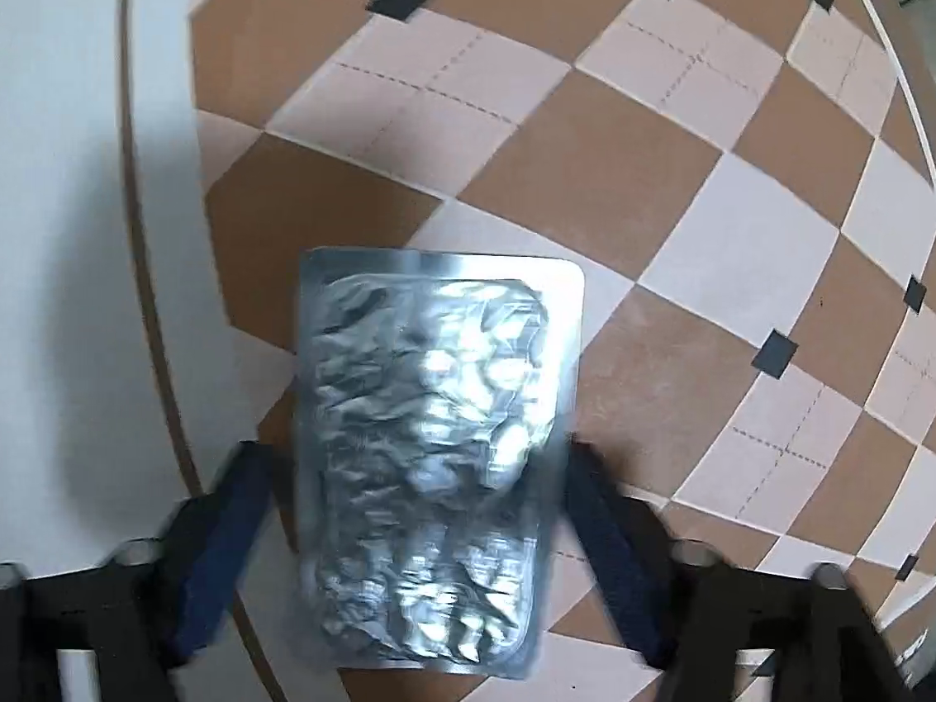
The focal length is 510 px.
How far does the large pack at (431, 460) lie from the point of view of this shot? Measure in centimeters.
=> The depth is 10.9 centimeters.
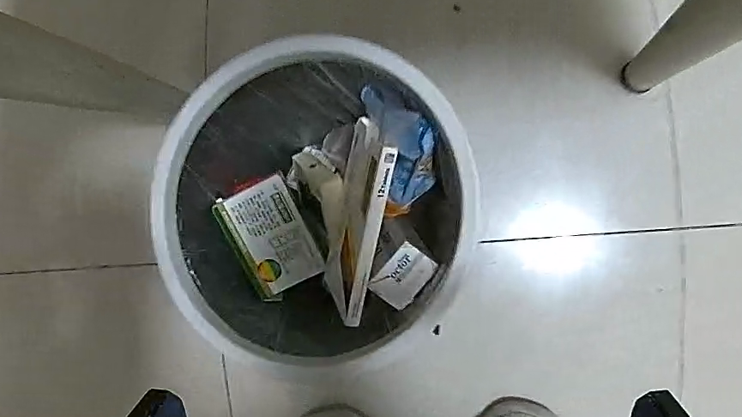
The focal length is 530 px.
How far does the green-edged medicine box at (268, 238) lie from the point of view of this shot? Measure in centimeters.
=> The depth is 43.0 centimeters.
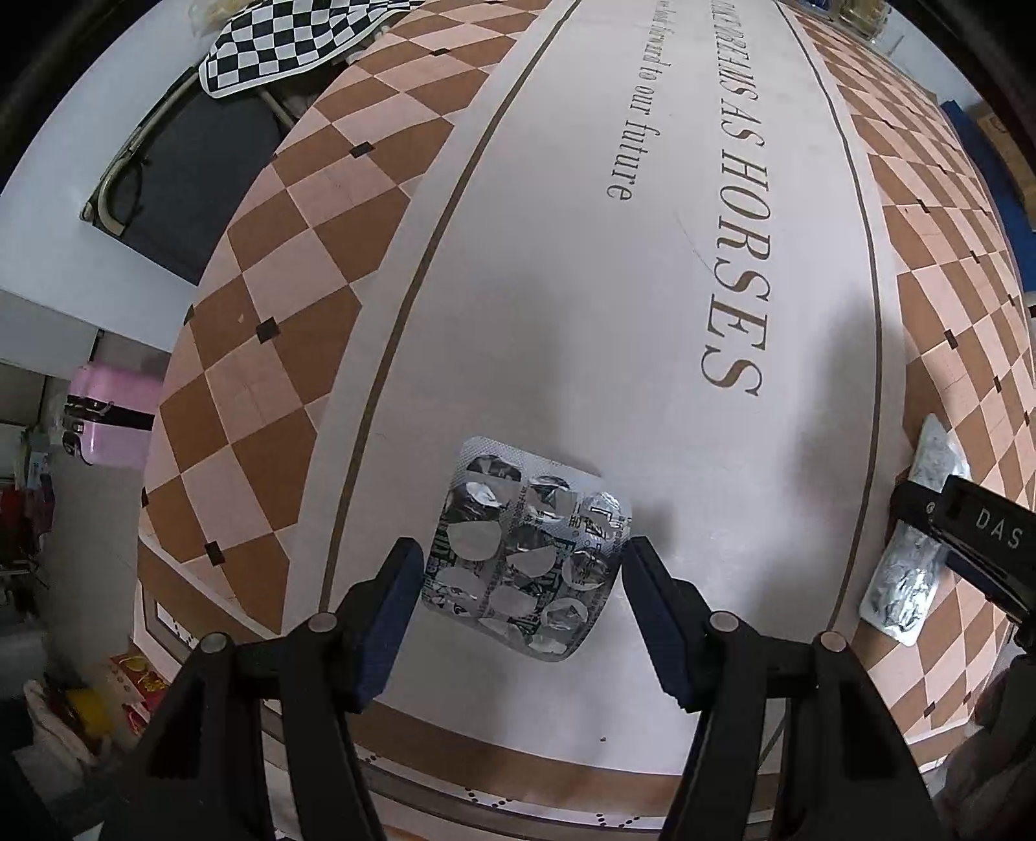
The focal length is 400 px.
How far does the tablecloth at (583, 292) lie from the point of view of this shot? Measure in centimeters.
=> The depth is 15.0 centimeters.
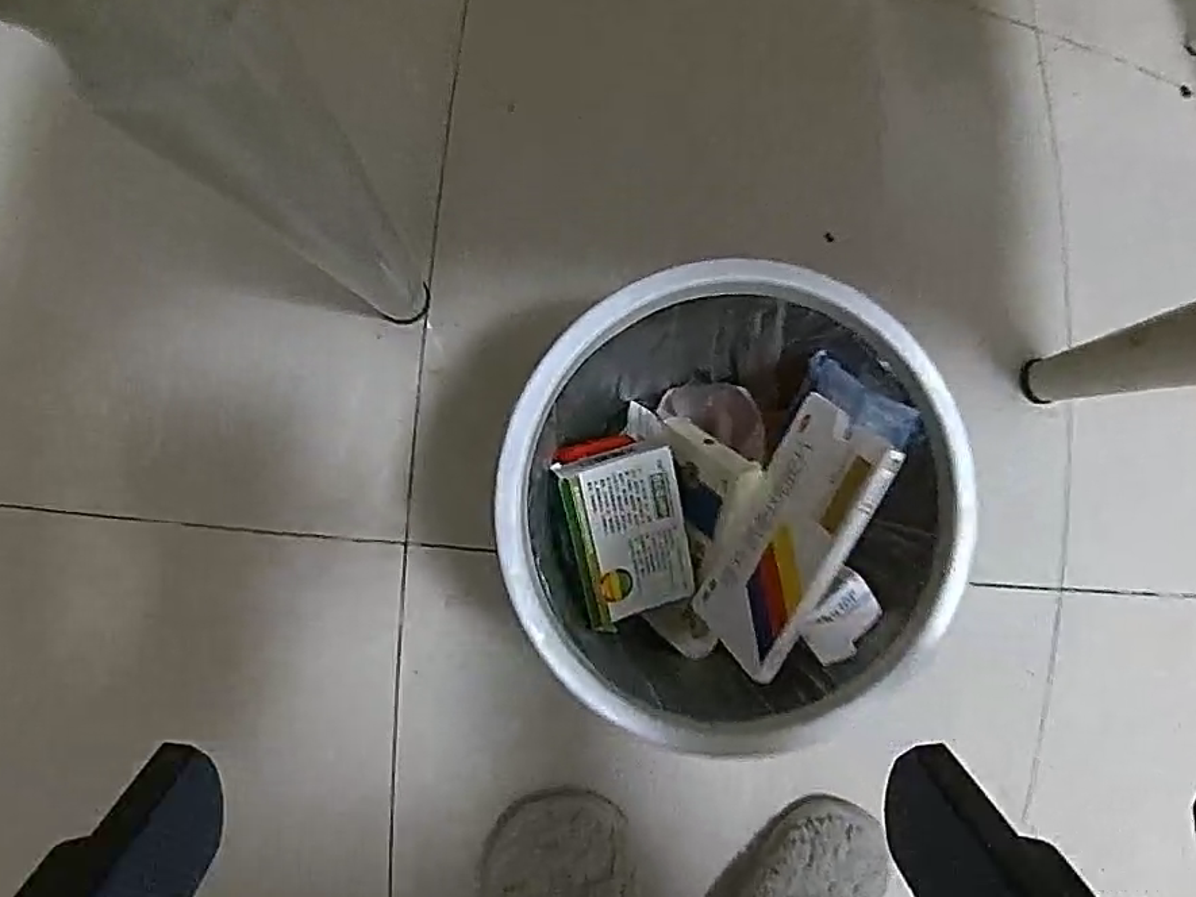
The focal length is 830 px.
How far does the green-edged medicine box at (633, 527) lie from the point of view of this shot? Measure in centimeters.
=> The depth is 46.1 centimeters.
